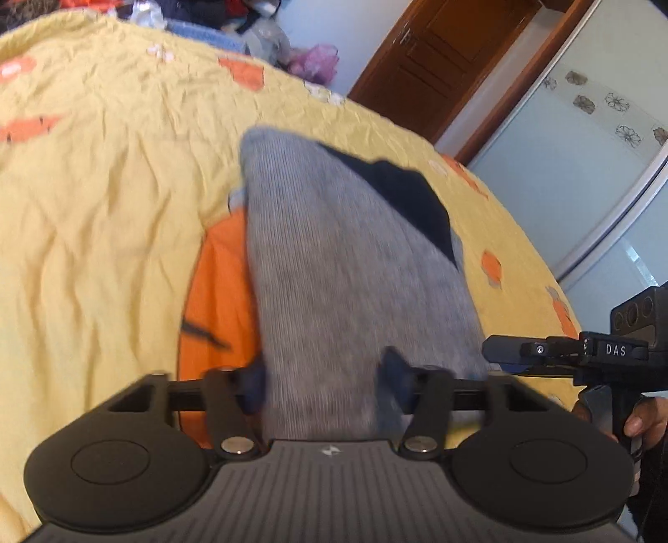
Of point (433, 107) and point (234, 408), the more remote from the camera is point (433, 107).
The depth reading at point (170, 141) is 0.8 feet.
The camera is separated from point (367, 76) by 6.4 feet.
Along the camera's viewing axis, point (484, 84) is 6.6 feet out.
